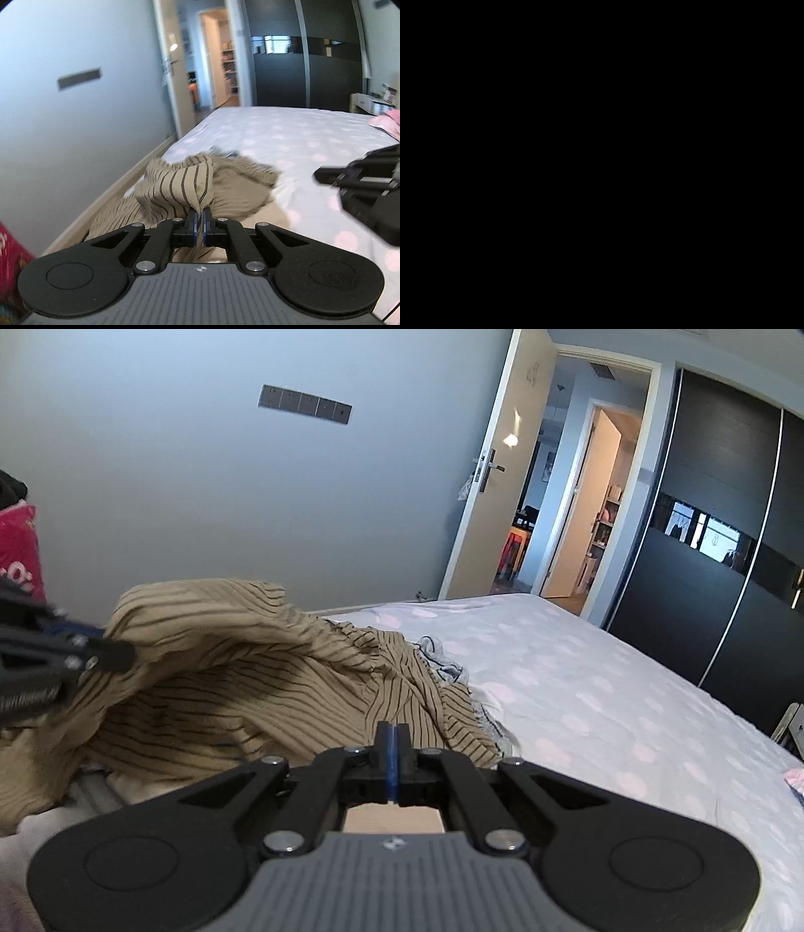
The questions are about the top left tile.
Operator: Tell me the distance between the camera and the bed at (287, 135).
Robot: about 93.6 cm
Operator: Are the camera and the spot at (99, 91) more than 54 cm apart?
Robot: yes
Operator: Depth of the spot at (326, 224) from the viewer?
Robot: about 40.2 cm
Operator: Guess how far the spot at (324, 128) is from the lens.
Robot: about 97.9 cm
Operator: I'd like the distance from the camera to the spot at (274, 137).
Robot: about 91.9 cm
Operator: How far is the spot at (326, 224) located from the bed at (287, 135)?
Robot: about 64.3 cm
